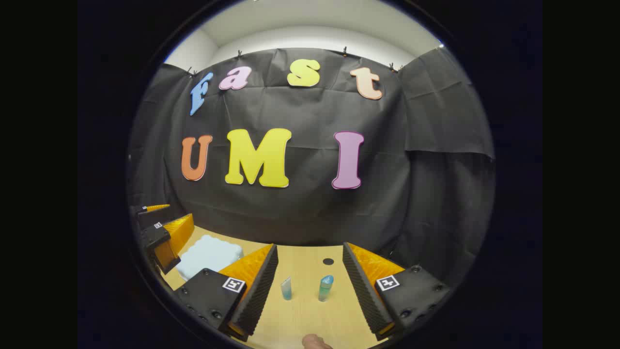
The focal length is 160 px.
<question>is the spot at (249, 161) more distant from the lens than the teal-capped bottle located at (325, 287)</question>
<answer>Yes</answer>
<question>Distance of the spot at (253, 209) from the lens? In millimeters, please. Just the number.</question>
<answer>805</answer>
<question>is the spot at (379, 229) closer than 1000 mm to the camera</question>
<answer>Yes</answer>
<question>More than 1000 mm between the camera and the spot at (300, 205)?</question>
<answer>No</answer>
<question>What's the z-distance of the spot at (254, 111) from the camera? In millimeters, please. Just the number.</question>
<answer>750</answer>
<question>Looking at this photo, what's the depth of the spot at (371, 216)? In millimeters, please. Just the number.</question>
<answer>834</answer>
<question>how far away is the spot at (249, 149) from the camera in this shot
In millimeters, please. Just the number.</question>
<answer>765</answer>
